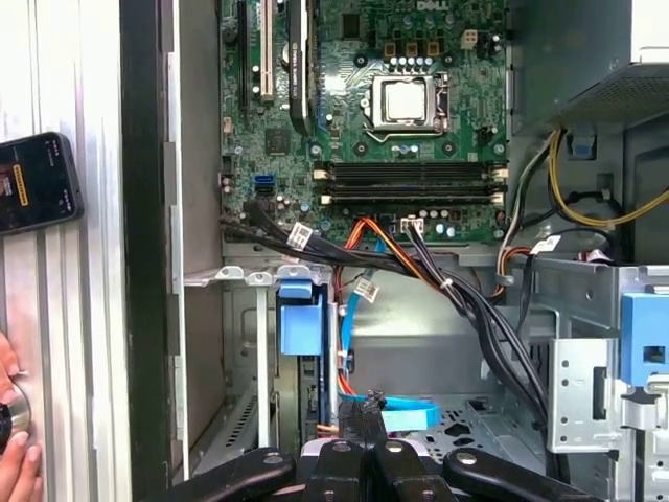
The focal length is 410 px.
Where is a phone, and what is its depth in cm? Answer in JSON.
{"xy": [36, 183], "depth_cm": 36.2}
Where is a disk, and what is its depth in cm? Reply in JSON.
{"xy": [296, 314], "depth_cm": 22.0}
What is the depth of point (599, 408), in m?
0.215
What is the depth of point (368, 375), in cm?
37.9
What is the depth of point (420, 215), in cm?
34.6
